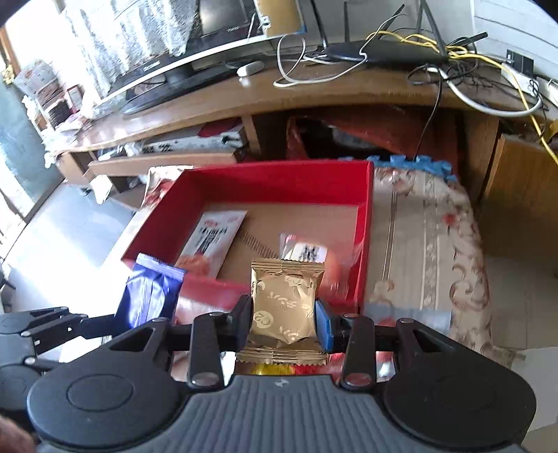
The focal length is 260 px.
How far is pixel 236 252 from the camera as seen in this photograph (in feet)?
1.108

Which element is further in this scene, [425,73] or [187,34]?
[187,34]

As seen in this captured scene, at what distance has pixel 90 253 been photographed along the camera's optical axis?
3.139 ft

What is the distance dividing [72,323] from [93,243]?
3.684 ft

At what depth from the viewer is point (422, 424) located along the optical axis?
37 mm

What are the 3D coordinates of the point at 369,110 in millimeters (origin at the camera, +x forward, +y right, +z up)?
(407, 159, 239)

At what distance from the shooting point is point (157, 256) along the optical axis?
337mm

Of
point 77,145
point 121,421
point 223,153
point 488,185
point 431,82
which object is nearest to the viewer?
point 121,421

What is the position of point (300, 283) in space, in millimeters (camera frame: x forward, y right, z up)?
(140, 10, -23)

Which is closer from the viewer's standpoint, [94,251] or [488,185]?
[488,185]

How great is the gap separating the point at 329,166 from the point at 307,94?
0.115 meters

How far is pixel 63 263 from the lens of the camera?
3.390 ft

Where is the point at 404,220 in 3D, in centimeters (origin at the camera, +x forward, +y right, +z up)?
(30.5, 15.7, 2.8)

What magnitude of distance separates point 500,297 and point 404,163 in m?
0.323

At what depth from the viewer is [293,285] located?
0.139 meters

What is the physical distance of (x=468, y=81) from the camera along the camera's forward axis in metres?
0.267

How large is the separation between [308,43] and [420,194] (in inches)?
23.20

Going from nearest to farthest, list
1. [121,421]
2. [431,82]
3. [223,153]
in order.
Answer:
1. [121,421]
2. [431,82]
3. [223,153]

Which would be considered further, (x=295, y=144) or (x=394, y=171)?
(x=295, y=144)

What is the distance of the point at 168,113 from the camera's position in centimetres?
46.0

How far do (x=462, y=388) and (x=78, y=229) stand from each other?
1655 mm

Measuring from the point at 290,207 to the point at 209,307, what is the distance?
0.176 m

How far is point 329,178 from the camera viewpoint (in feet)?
1.063
